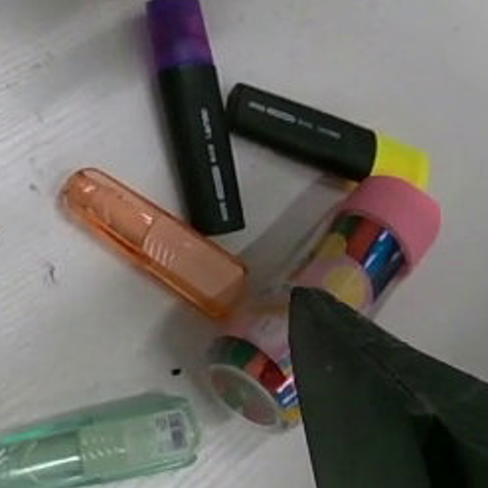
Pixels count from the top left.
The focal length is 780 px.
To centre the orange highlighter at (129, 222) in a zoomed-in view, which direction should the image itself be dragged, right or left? Right.
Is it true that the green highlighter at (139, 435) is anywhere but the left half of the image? No.
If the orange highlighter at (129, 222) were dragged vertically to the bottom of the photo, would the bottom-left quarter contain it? Yes.
